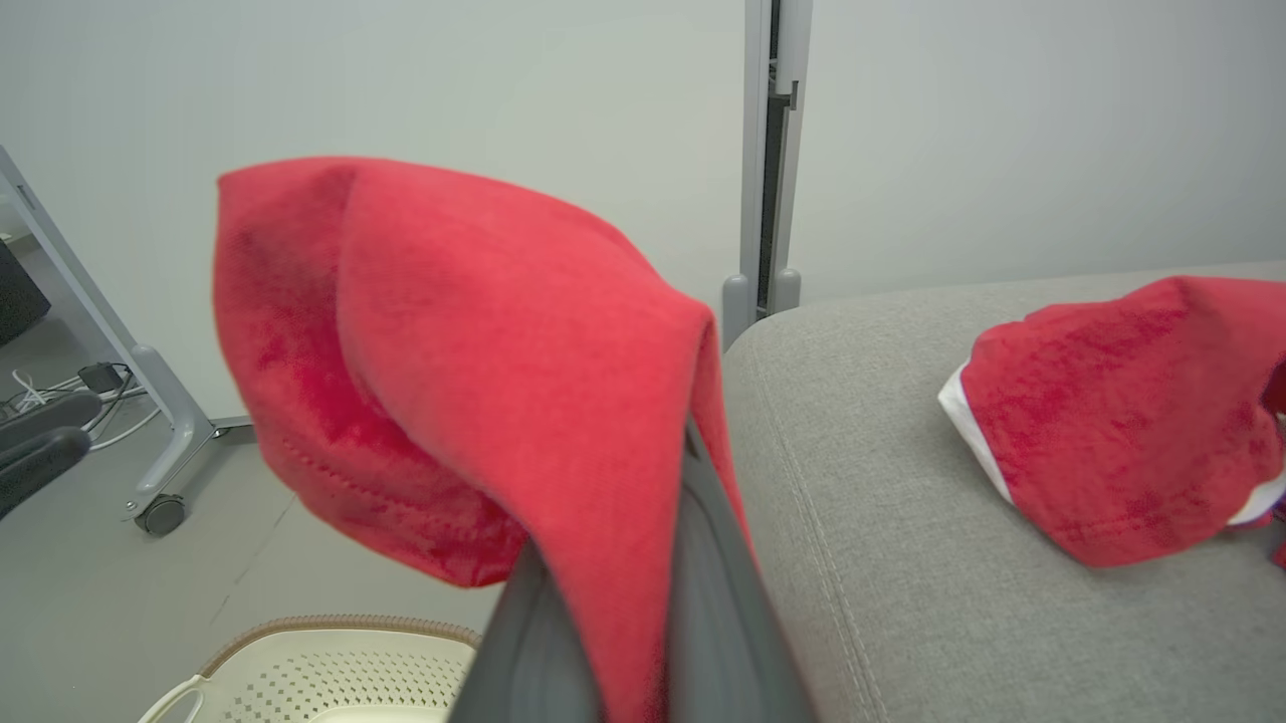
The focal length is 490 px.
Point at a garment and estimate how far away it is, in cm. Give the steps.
Location: (1113, 398)
Endpoints: (1102, 302), (1163, 555)
Size in pixels = √((1163 − 1102)² + (555 − 302)²) = 260 px
Real size ≈ 11.1 cm
Depth = focal length × real size ÷ size in pixels = 490 × 11.1 ÷ 260 = 20.9 cm
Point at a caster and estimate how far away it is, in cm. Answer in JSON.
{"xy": [163, 515], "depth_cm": 73.7}
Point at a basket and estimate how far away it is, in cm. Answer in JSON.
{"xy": [324, 669], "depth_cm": 47.6}
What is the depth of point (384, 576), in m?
0.656
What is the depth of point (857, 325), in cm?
41.2
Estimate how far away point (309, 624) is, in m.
0.444
